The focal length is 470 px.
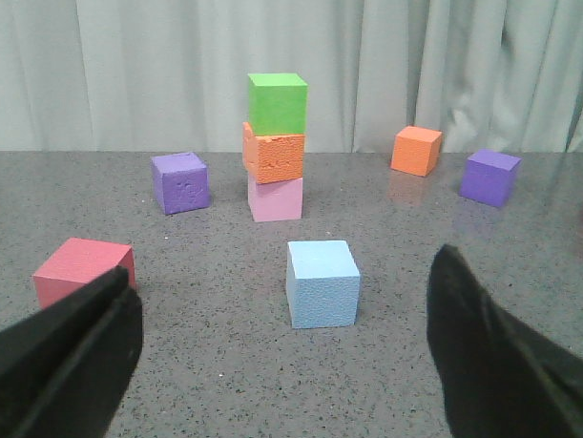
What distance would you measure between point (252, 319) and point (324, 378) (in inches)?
3.71

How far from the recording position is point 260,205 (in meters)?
0.600

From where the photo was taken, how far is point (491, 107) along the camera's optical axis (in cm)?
84.1

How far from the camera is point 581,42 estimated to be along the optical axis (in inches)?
31.60

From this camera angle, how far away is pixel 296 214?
2.032ft

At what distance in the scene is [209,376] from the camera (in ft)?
1.285

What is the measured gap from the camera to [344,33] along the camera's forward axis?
2.450 ft

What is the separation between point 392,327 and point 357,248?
13.6 centimetres

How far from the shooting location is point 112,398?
9.2 centimetres

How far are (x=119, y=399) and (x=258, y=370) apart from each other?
0.317 m

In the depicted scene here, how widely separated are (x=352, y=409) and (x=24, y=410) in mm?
335

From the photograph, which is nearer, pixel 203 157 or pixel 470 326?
pixel 470 326

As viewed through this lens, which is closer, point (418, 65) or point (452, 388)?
point (452, 388)

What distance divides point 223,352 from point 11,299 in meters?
0.220

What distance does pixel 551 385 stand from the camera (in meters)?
0.069

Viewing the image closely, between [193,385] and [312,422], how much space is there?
99mm

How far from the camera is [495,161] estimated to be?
2.199ft

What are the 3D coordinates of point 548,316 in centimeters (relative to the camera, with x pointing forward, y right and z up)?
(47.2, 25.6, -9.7)

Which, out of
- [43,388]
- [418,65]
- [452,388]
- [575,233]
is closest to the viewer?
[43,388]

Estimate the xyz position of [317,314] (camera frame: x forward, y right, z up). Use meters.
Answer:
(0.437, 0.024, -0.088)

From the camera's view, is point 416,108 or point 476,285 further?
point 416,108

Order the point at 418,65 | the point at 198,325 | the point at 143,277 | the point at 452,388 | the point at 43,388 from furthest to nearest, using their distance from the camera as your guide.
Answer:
the point at 418,65 → the point at 143,277 → the point at 198,325 → the point at 452,388 → the point at 43,388

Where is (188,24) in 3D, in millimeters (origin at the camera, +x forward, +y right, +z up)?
(716, -159, 300)
